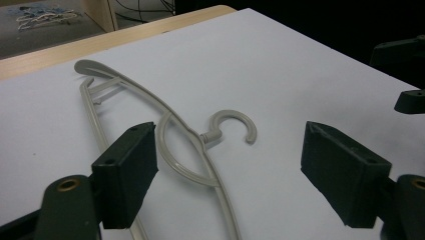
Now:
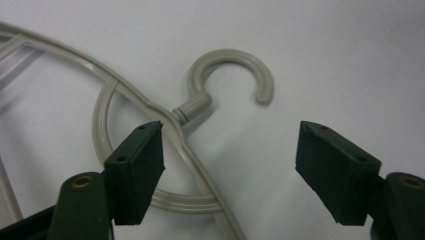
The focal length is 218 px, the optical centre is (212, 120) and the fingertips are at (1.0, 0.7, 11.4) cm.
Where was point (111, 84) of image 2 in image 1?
[168, 114]
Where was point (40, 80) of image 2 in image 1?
[122, 103]
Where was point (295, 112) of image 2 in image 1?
[268, 151]
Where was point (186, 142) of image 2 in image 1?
[206, 152]
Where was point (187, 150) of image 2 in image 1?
[206, 154]
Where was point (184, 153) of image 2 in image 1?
[203, 155]
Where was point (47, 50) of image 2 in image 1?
[129, 88]
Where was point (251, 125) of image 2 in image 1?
[241, 152]
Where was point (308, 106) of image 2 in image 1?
[277, 148]
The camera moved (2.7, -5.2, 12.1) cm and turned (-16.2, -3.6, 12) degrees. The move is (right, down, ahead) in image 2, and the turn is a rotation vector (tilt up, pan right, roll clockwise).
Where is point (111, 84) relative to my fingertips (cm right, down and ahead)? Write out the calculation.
In image 1: (168, 114)
Lens distortion: small
With the camera's turn undone = (168, 114) rotated by (16.2, 3.6, -12) degrees = (174, 59)
Shift in x = 174 - 111 = 63 px
Pixels from centre = 174 - 212 = -38 px
Depth = (focal length × move right - pixels from centre × move ahead) / shift = (218 × 2.7 - (-38) × 12.1) / 63 = (588.6 - (-459.8)) / 63 = 1048.4 / 63 = 16.6 cm
Right of the camera = (x - centre x) × depth / focal length = (111 - 212) × 16.6 / 218 = -7.7 cm
Down from the camera = (y - centre y) × depth / focal length = (84 - 120) × 16.6 / 218 = -2.7 cm
Offset = (right, down, depth) - fingertips = (-7.7, -2.7, 16.6) - (1.0, 0.7, 11.4) = (-8.7, -3.4, 5.2) cm
Is that point where the fingertips would close? no
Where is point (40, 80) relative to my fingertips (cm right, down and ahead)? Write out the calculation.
In image 1: (122, 103)
Lens distortion: small
With the camera's turn undone = (122, 103) rotated by (16.2, 3.6, -12) degrees = (125, 58)
Shift in x = 125 - 40 = 85 px
Pixels from centre = 125 - 212 = -87 px
Depth = (focal length × move right - pixels from centre × move ahead) / shift = (218 × 2.7 - (-87) × 12.1) / 85 = (588.6 - (-1052.7)) / 85 = 1641.3 / 85 = 19.3 cm
Right of the camera ≈ -15.4 cm
Down from the camera ≈ -3.6 cm
Offset = (right, down, depth) - fingertips = (-15.4, -3.6, 19.3) - (1.0, 0.7, 11.4) = (-16.4, -4.3, 7.9) cm
Is that point where the fingertips would close? no
